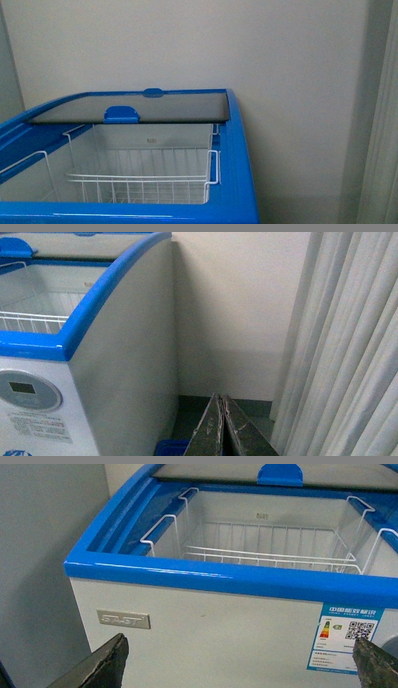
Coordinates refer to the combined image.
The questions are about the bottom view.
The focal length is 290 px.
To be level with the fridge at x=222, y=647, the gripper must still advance 0.202m.
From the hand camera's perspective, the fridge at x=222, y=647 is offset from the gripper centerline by 0.182m down.
